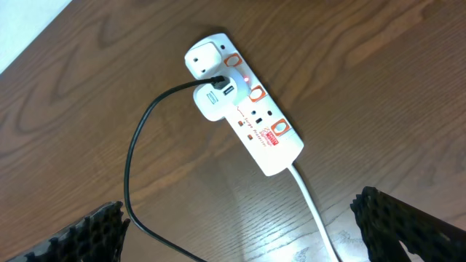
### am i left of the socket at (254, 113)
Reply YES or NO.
YES

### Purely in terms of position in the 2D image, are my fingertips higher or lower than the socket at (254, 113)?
lower

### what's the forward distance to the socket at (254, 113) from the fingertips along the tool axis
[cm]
approximately 22 cm

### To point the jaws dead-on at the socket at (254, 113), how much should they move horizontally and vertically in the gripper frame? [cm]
right 3 cm, then down 4 cm

